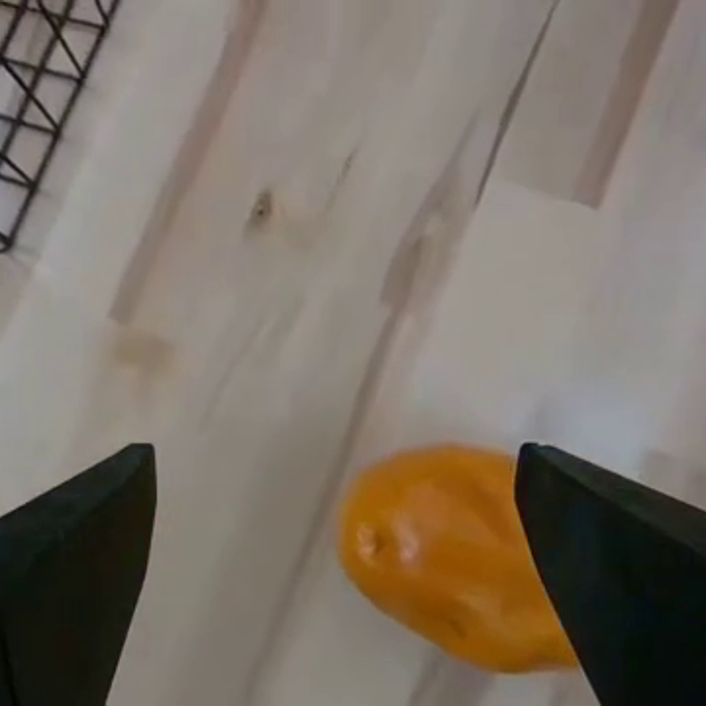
Question: What direction, left or right, puts the gripper in line with the orange pepper at (436, 559)?
Answer: right

Question: how much further does the gripper need to advance to be level with the orange pepper at (436, 559)
Answer in millimeters.
Answer: 61 millimeters

Question: quick one: wrist camera frame, up or down for the fingers to point at the orange pepper at (436, 559)
Answer: down

